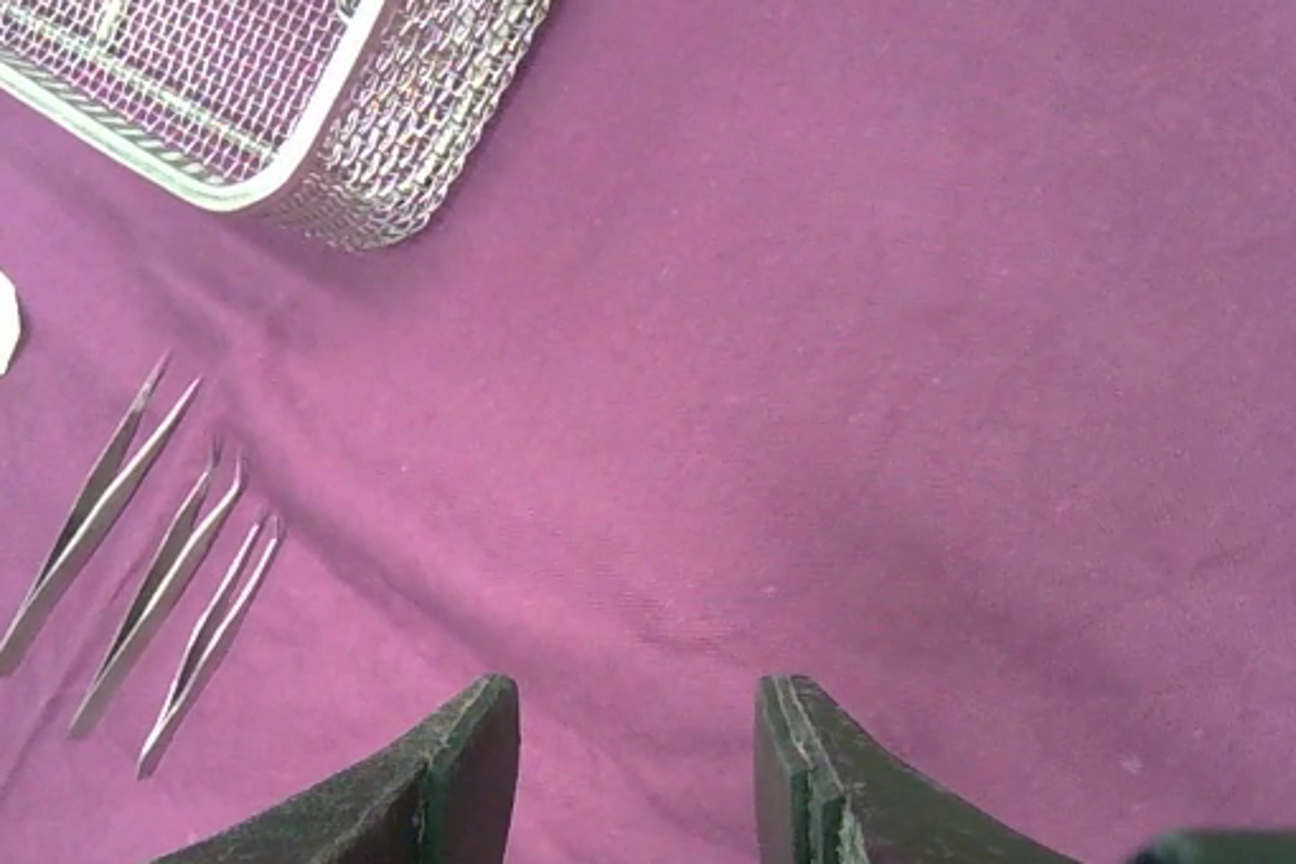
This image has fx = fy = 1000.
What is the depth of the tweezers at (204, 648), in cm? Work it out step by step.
True size ≈ 9.9 cm
Endpoints: (140, 775), (274, 515)
Size in pixels = √((274 - 140)² + (775 - 515)²) = 292 px
Depth = focal length × true size / size in pixels = 1000 × 9.9 / 292 = 33.9 cm
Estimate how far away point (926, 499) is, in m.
0.255
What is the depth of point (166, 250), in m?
0.336
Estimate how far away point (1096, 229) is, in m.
0.246
